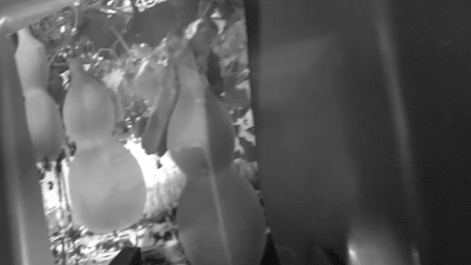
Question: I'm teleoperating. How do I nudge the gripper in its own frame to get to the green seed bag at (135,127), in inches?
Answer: left by 1.5, up by 1.5 and forward by 1.1

